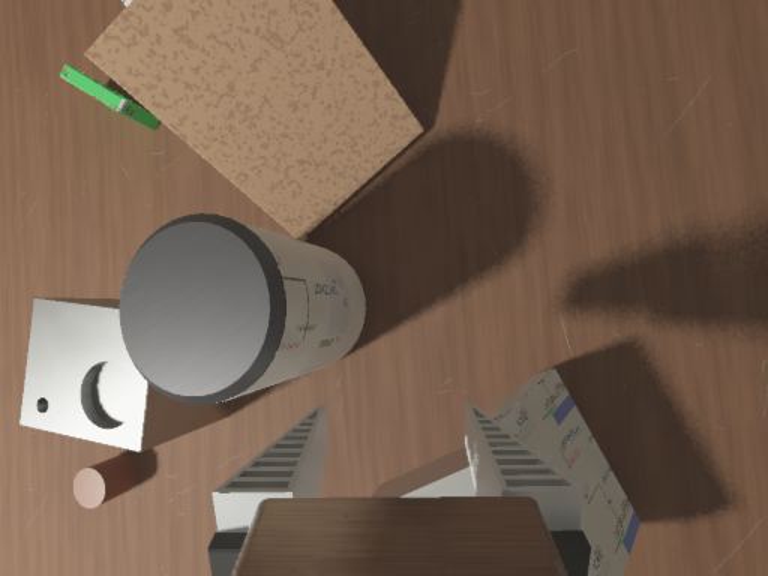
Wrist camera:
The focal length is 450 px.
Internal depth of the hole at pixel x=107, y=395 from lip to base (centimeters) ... 0.7
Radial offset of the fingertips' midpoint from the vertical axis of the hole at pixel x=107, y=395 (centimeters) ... 15.1
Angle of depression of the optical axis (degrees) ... 75
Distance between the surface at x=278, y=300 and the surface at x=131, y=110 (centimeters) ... 21.0
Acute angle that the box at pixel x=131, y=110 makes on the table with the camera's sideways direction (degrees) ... 32
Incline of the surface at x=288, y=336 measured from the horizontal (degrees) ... 89
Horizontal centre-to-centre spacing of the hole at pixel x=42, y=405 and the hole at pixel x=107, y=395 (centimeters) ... 4.1
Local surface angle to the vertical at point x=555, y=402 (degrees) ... 28
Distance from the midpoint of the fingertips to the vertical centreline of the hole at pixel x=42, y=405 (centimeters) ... 19.2
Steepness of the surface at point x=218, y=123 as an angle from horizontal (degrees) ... 48
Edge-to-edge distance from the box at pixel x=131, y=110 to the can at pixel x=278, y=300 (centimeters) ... 13.1
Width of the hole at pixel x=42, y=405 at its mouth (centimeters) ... 0.8
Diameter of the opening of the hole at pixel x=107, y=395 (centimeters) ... 3.4
